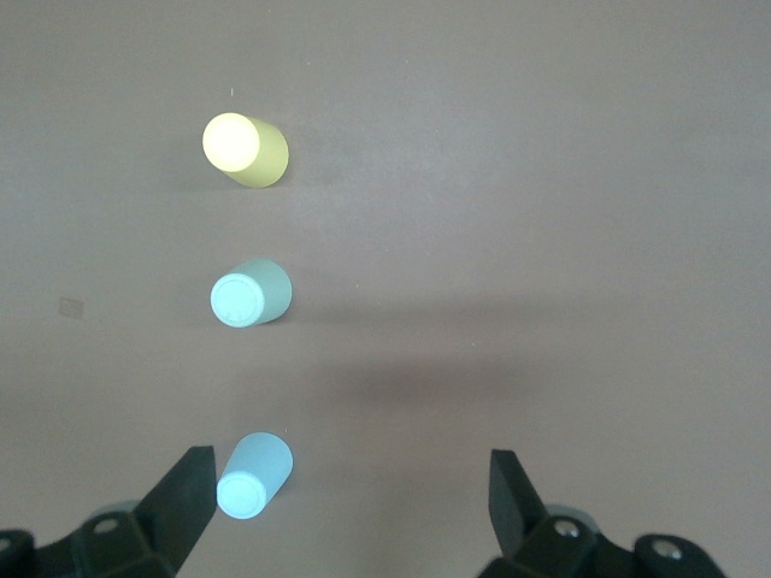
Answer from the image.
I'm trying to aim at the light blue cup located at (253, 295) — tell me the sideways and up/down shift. Left by 12 cm, up by 2 cm.
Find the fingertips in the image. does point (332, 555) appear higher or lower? Lower.
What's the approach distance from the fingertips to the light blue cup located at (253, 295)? Roughly 31 cm.
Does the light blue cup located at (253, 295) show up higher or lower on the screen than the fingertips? Higher.
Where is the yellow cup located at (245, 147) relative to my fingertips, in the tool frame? Left by 13 cm, up by 16 cm, forward by 31 cm.
